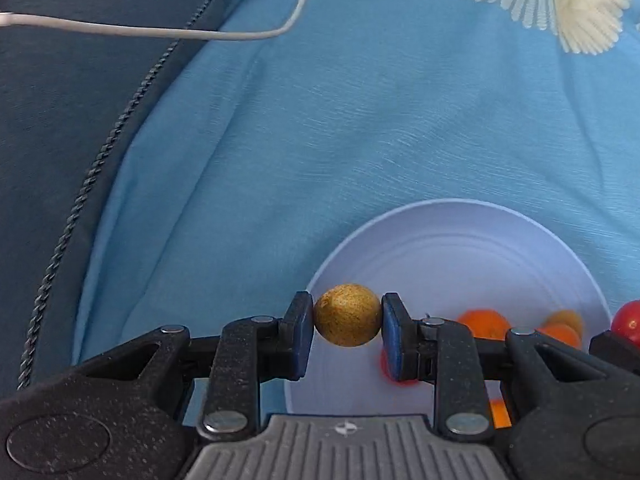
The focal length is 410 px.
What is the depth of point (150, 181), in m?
0.242
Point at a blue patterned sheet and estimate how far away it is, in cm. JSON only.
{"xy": [577, 86], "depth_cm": 33.4}
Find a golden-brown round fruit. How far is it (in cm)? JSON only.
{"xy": [347, 311], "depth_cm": 12.7}
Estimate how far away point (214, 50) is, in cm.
29.1
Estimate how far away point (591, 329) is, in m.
0.213
